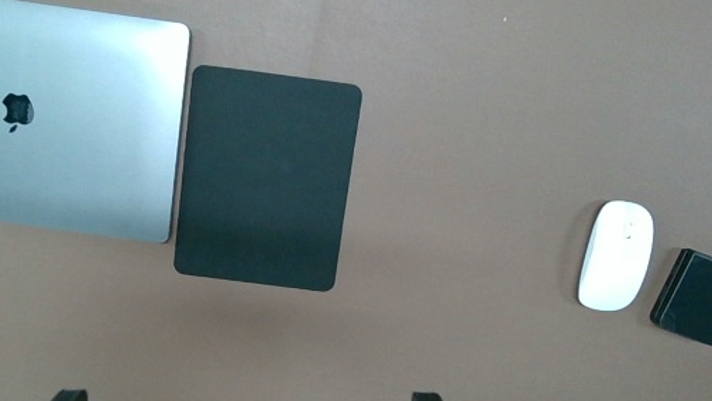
Q: Moving your eyes downward from the top of the picture, which do you hit first: the silver laptop or the white mouse?
A: the silver laptop
Q: Which side of the white mouse needs a block so the silver laptop can't slide sideways into it, left or right, from the camera's view?
A: left
Q: From the camera's view, would pushing the silver laptop on its right side make it slide toward the white mouse?
A: no
Q: Should the robot plan a narrower path for the white mouse than for the silver laptop?
A: yes
Q: Answer false or true: the silver laptop would be the longer one if set beside the white mouse.
A: true
